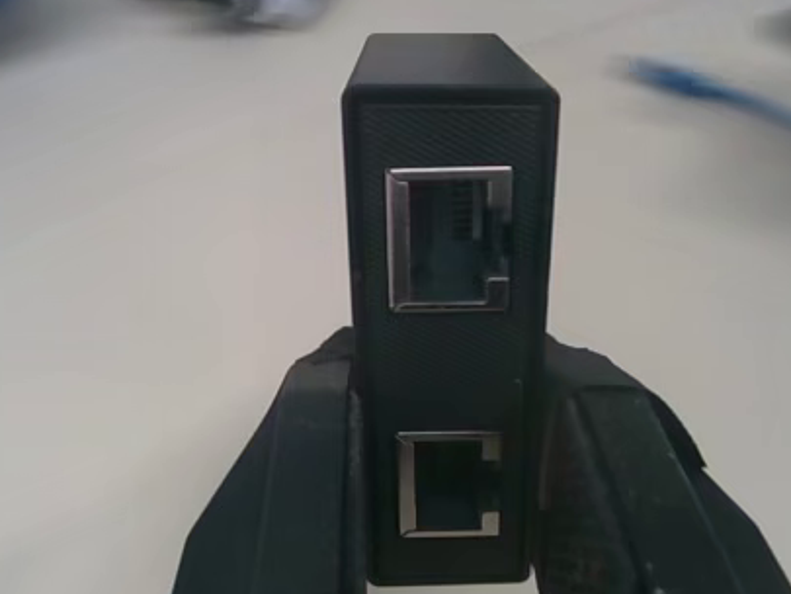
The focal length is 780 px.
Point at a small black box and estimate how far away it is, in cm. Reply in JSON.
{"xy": [450, 120], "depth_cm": 7.3}
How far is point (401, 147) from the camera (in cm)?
7.3
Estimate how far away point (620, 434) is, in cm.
6.9
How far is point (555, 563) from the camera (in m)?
0.07
